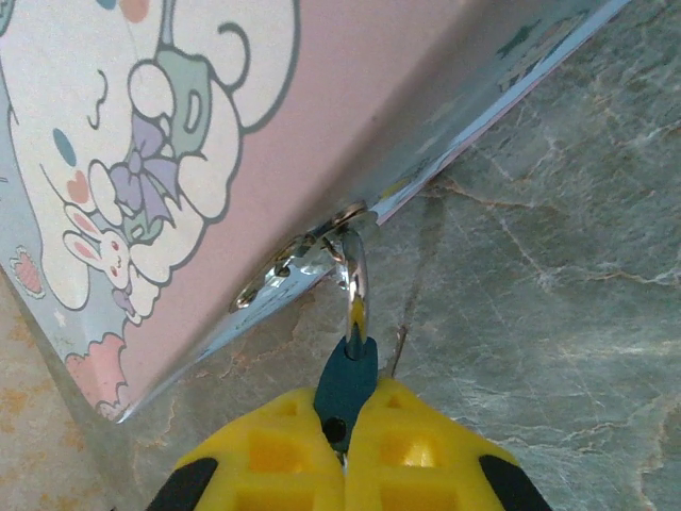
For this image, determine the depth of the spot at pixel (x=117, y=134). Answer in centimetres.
Maybe 6.9 cm.
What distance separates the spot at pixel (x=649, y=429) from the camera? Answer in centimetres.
The depth is 10.7 cm.
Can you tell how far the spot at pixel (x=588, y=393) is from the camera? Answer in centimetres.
Approximately 11.3 cm.
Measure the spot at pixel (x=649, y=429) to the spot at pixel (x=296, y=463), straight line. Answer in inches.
Somewhere around 3.8 in.
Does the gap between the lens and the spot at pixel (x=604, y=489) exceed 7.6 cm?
yes
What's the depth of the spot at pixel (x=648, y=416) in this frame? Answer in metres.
I'd estimate 0.106 m.
